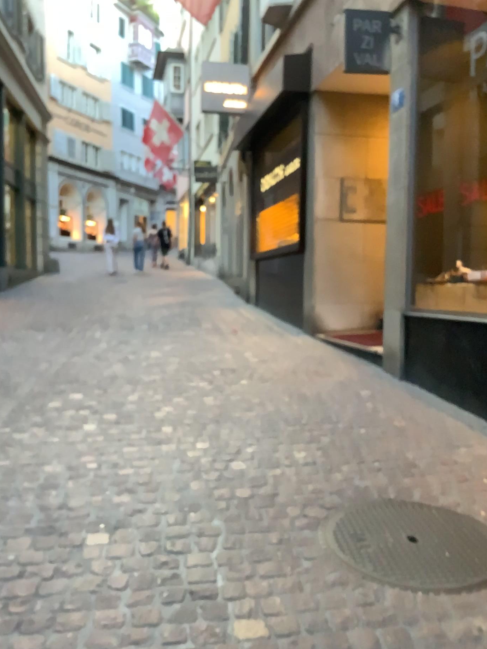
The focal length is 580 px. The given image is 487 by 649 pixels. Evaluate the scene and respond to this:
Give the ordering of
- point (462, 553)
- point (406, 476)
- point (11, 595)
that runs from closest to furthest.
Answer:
point (11, 595), point (462, 553), point (406, 476)

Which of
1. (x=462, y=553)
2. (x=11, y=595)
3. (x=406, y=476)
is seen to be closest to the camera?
(x=11, y=595)

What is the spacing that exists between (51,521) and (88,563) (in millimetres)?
386

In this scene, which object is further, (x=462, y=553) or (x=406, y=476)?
(x=406, y=476)

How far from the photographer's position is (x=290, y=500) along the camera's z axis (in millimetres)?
2650

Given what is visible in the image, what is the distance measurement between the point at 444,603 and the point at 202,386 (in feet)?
9.33

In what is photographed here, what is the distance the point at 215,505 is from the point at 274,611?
0.75m

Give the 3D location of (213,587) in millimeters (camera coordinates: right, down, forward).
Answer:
(-104, 906, 1994)

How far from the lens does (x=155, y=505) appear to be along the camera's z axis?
2571mm

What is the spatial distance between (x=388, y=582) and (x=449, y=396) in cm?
234

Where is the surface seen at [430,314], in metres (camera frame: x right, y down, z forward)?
(1.39, -0.07, 4.29)

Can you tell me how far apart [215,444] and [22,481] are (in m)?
1.05

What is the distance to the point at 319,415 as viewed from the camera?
386cm

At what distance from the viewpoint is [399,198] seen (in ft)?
15.7

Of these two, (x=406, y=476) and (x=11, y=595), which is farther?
(x=406, y=476)

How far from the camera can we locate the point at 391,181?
16.0 ft

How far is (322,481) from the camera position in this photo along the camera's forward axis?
9.35ft

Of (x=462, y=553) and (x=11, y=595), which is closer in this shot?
(x=11, y=595)

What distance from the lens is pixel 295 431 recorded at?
3.55 m

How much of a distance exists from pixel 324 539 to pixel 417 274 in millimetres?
3019

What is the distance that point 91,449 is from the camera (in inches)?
126

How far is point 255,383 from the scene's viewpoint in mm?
4634

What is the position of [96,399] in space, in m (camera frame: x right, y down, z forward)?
(-1.06, 0.54, 4.17)
